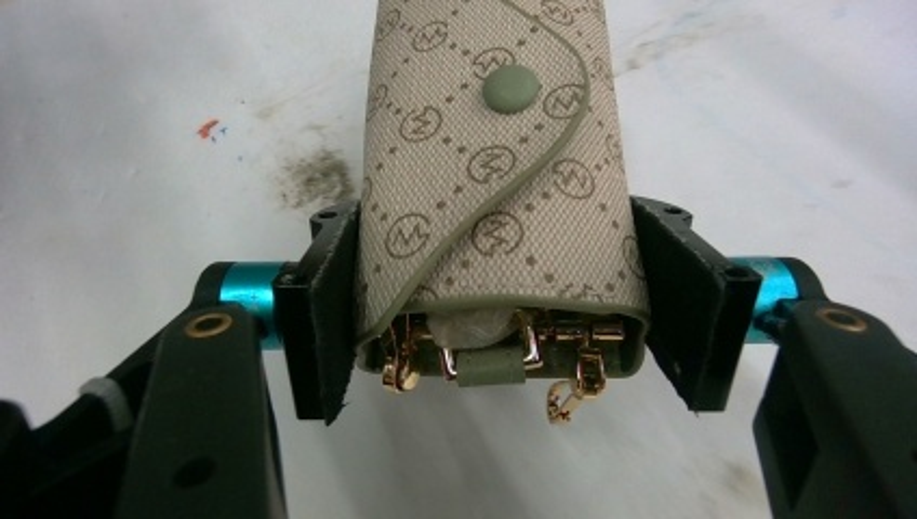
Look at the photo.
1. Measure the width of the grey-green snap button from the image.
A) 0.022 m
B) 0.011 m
B
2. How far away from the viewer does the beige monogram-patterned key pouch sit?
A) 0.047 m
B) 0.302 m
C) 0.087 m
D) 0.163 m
C
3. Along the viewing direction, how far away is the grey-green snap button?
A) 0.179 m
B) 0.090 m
B
